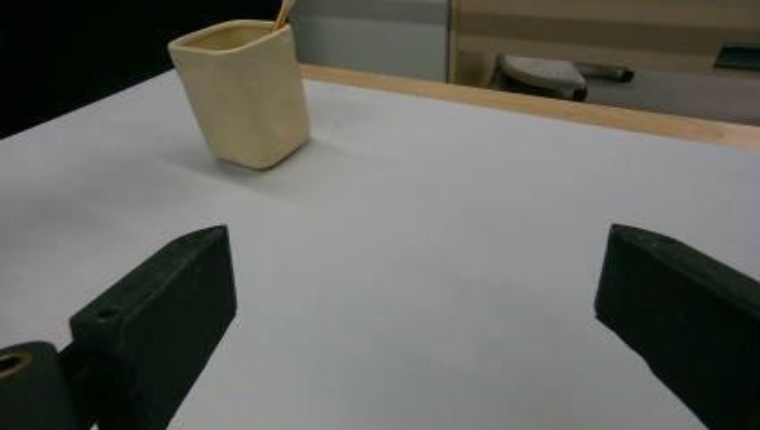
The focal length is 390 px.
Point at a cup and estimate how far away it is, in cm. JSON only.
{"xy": [233, 58], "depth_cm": 28.7}
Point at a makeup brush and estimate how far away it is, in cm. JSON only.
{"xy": [280, 22], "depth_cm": 32.8}
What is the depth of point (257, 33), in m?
0.353
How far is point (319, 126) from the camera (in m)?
0.419
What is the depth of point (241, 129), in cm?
32.4
